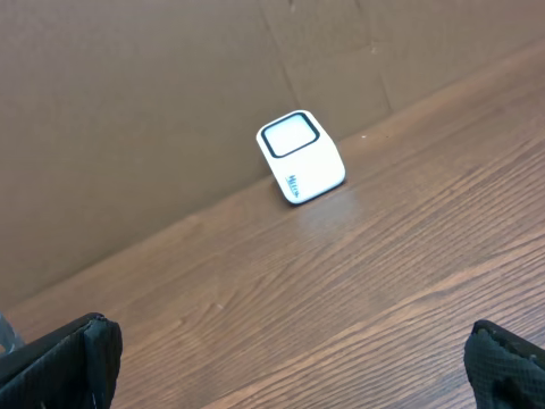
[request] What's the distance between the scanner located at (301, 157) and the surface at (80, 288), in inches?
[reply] It comes to 15.9 in.
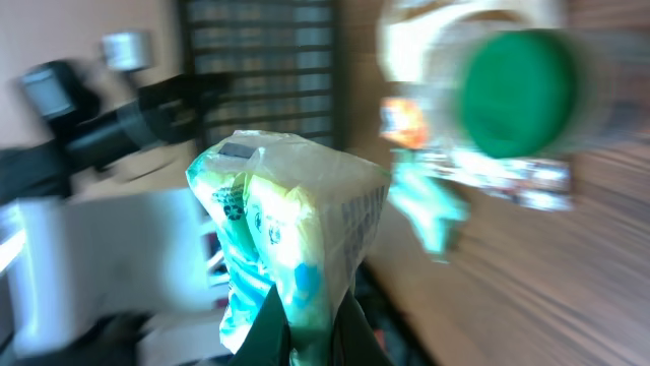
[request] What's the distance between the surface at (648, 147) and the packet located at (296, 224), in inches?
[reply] It comes to 8.5 in.
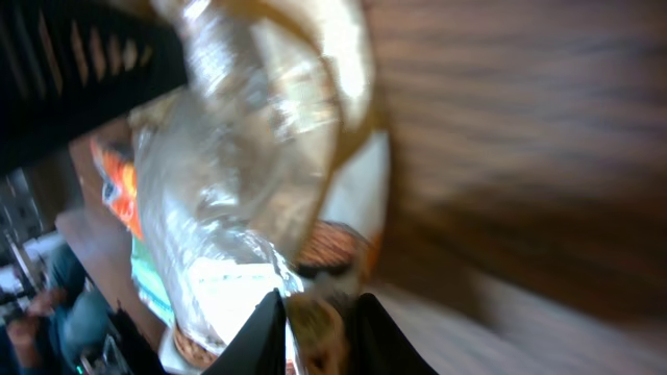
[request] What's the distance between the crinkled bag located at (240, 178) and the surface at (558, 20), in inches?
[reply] It comes to 3.9 in.
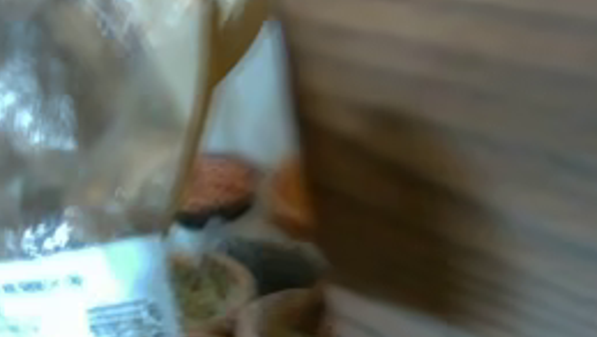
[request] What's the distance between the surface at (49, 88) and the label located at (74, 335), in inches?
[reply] It comes to 2.1 in.
